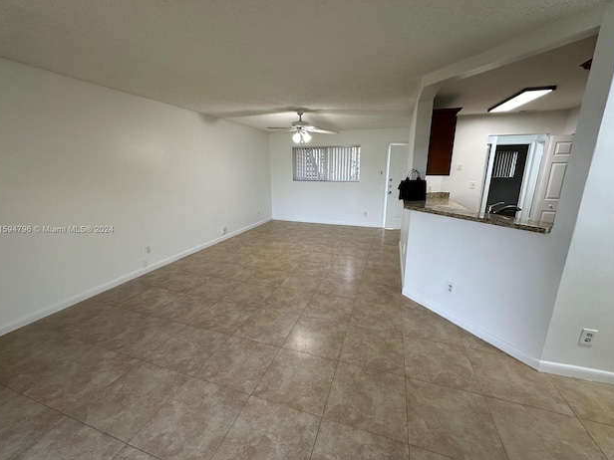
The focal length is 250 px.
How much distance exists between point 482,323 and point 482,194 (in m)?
3.02

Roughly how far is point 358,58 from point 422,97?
1.10 metres

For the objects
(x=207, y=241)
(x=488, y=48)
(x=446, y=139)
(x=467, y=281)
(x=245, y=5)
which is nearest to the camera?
(x=245, y=5)

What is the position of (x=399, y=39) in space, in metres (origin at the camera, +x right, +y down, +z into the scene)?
(0.64, -1.33, 1.73)

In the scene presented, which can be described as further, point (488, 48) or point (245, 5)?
point (488, 48)

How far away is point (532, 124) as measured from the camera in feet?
12.8

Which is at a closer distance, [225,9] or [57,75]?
[225,9]

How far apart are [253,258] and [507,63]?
3.69 metres

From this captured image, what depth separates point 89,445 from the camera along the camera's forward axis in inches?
52.2

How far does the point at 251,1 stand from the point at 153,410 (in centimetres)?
245

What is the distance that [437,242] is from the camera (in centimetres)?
254

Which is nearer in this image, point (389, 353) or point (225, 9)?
point (225, 9)

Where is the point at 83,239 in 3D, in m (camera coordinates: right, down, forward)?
(-2.47, 0.11, 2.70)

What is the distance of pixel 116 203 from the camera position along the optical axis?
9.80 feet

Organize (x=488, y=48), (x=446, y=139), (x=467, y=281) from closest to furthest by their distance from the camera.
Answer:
(x=488, y=48), (x=467, y=281), (x=446, y=139)

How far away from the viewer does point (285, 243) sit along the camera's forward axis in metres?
4.88

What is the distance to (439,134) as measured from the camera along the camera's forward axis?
123 inches

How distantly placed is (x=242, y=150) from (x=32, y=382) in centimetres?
458

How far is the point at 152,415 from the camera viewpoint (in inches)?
58.7

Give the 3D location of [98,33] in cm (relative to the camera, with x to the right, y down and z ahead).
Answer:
(-140, -132, 164)

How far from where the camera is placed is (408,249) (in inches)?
115

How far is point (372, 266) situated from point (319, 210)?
3.00 metres

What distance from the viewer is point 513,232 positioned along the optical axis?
1.91 meters
